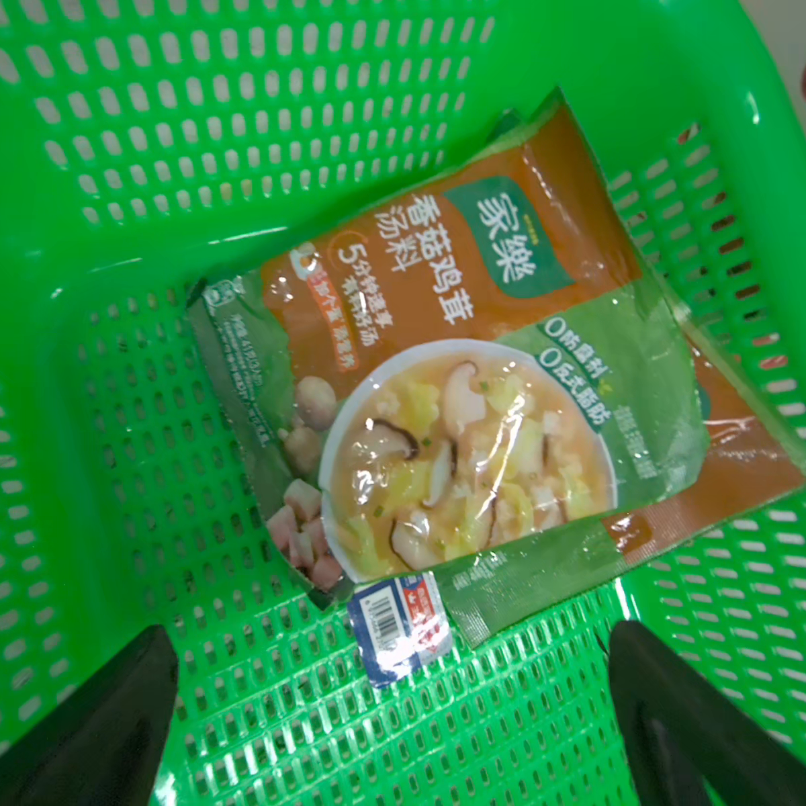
For the packet @ x=448, y=362, what's the left/right correction for the gripper, in centimetres? A rough figure will do. Spell it out.
Two centimetres right
What is the depth gap between the gripper fingertips and the packet @ x=448, y=362, along the approach direction only, in centimetres? A rough figure will do. Spell it out.
Eight centimetres
